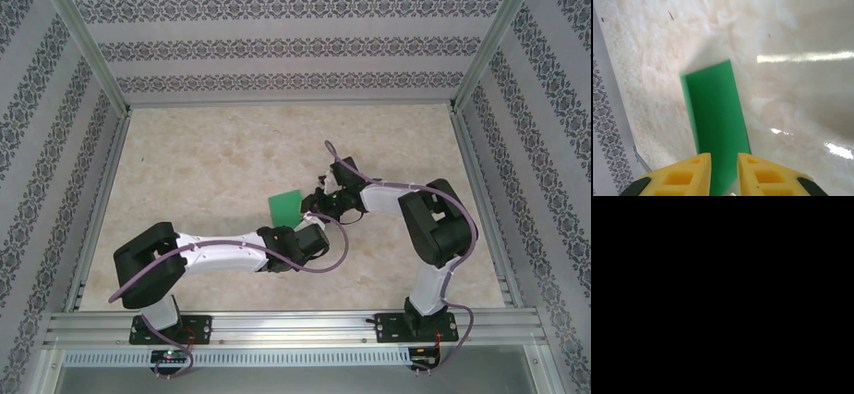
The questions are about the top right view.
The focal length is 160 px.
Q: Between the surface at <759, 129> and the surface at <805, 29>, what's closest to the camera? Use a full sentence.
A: Of the surface at <805, 29> and the surface at <759, 129>, the one nearer the lens is the surface at <805, 29>.
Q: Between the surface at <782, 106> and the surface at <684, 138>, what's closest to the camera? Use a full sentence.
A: Of the surface at <684, 138> and the surface at <782, 106>, the one nearer the lens is the surface at <782, 106>.
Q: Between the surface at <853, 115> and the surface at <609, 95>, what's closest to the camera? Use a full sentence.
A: Of the surface at <609, 95> and the surface at <853, 115>, the one nearer the lens is the surface at <853, 115>.
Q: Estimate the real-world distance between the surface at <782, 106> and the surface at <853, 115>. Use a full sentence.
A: The actual distance between the surface at <782, 106> and the surface at <853, 115> is close to 4.1 cm.
